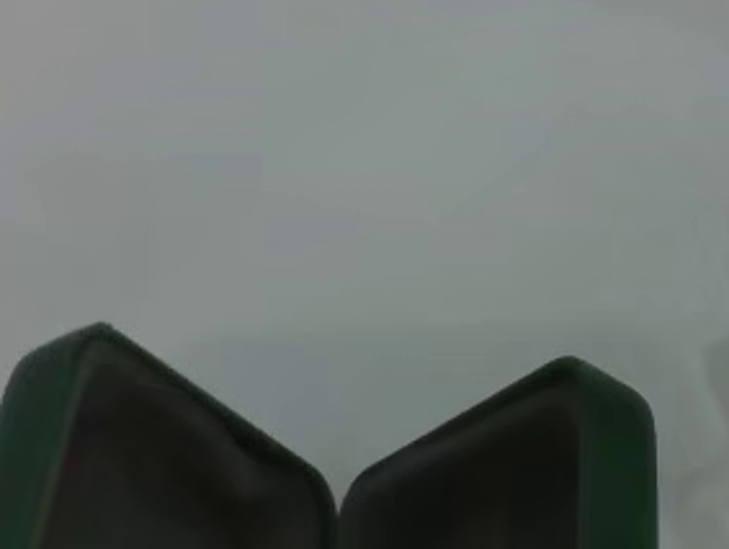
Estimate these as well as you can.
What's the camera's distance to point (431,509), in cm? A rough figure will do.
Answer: 27
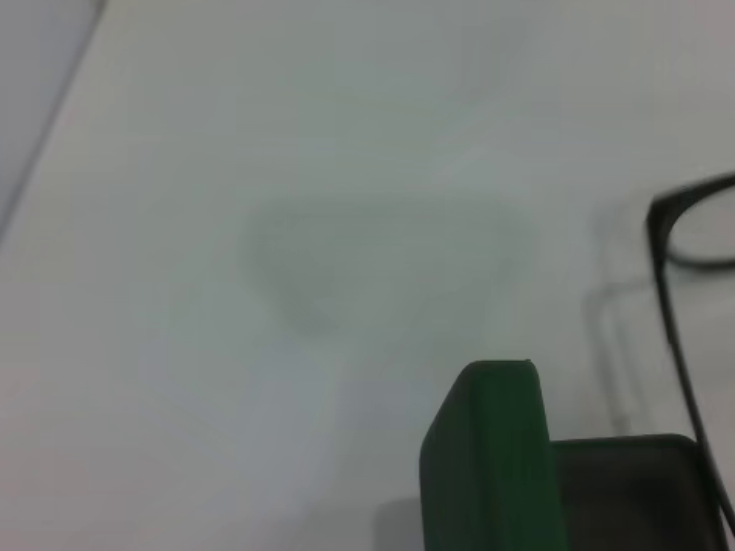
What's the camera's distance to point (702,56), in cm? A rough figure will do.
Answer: 37
